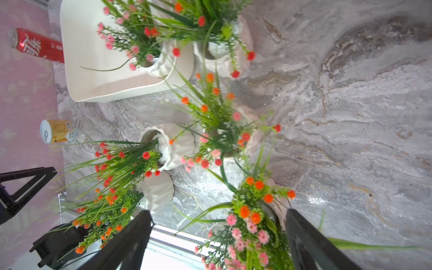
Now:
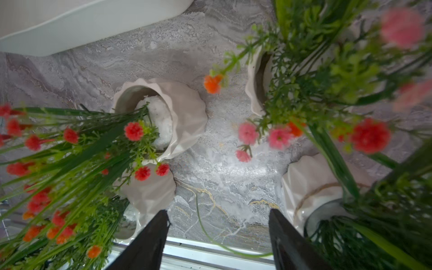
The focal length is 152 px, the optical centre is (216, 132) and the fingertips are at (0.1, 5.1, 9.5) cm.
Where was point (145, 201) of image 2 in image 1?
[152, 195]
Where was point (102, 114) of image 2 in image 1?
[134, 143]
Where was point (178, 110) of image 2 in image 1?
[171, 143]
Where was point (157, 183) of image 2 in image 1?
[161, 185]
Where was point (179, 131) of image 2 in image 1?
[171, 154]
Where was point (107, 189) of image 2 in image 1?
[133, 181]
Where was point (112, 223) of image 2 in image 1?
[133, 201]
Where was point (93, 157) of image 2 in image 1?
[129, 165]
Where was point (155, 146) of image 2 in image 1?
[159, 161]
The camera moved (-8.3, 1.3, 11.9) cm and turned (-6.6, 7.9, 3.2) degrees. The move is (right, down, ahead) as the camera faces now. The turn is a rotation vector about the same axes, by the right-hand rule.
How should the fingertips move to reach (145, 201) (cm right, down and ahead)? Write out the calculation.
Same point in image 1: (152, 195)
Lens distortion: small, but non-square pixels can throw off triangulation
Estimated depth ≈ 19.7 cm
Right of the camera ≈ -9.2 cm
Down from the camera ≈ 8.4 cm
From the fingertips = (right, down, depth) - fingertips = (-9.2, 8.4, 19.7) - (0.1, 5.1, 9.5) = (-9.3, 3.3, 10.2) cm
Between the fingers? no
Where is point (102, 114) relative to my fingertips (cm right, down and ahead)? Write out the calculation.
Same point in image 1: (134, 143)
Lens distortion: small, but non-square pixels can throw off triangulation
Estimated depth ≈ 13.9 cm
Right of the camera ≈ -10.5 cm
Down from the camera ≈ -1.5 cm
From the fingertips = (right, down, depth) - fingertips = (-10.5, -1.5, 13.9) - (0.1, 5.1, 9.5) = (-10.6, -6.6, 4.4) cm
Between the fingers? no
